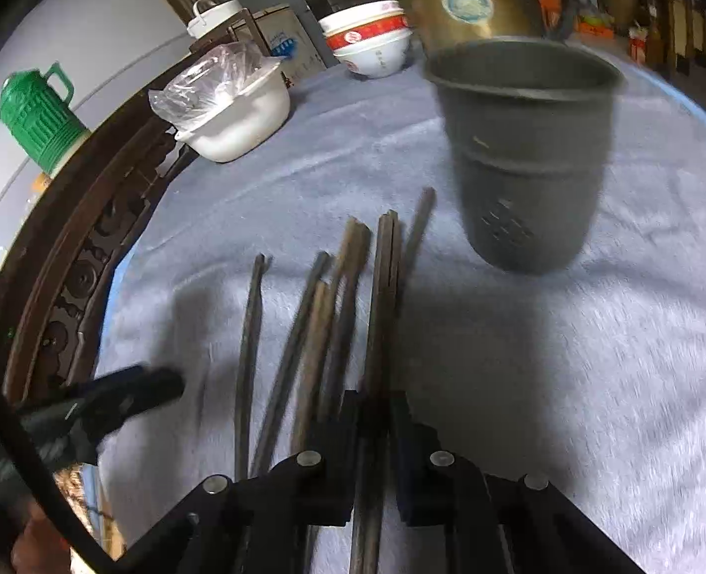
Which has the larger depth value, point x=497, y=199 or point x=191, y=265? Point x=191, y=265.
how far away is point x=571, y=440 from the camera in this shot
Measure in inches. 3.7 in.
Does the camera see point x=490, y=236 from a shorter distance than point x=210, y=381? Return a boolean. True
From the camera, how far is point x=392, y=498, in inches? 4.4 in.
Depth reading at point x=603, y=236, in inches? 5.2 in.
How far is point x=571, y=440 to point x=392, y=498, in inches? 3.3 in.
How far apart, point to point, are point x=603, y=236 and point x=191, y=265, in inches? 13.3 in.
